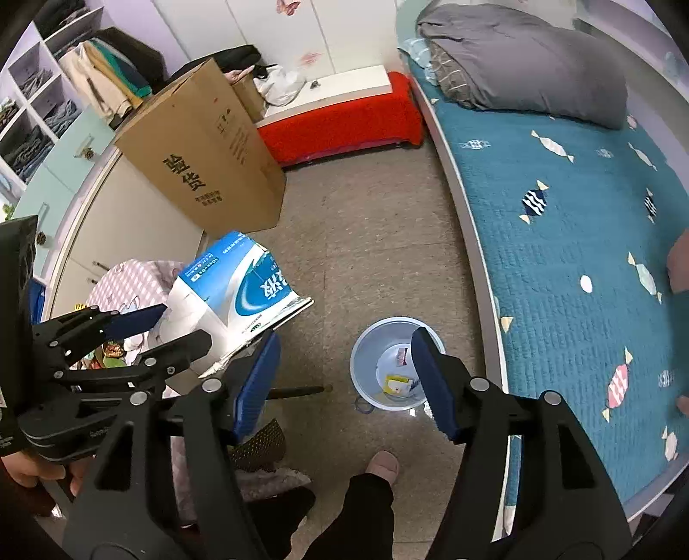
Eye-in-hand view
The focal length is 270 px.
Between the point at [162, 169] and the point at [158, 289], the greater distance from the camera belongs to the point at [162, 169].
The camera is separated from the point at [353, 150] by 55.7 inches.
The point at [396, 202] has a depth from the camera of 46.6 inches.
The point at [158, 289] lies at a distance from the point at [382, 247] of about 34.8 inches.
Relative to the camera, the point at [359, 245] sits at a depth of 44.6 inches.
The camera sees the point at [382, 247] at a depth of 43.3 inches.
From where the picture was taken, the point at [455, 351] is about 32.8 inches away.
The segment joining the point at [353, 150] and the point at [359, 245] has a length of 25.1 inches.
